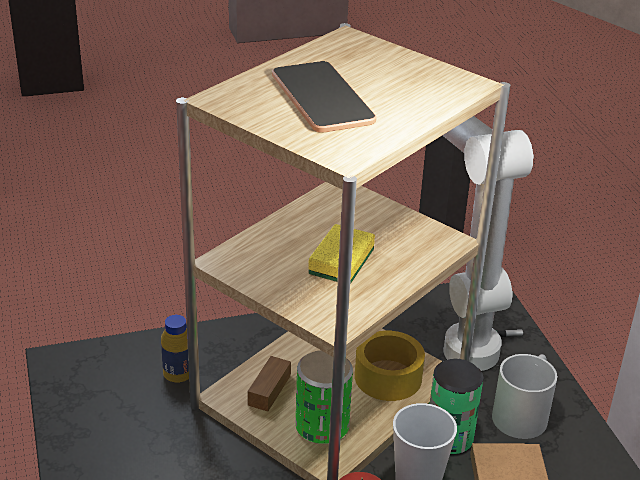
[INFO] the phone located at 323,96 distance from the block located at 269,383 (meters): 0.45
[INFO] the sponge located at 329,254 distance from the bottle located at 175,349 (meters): 0.31
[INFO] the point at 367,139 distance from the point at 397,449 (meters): 0.41
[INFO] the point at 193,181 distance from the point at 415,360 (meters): 1.92
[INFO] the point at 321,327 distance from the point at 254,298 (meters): 0.10
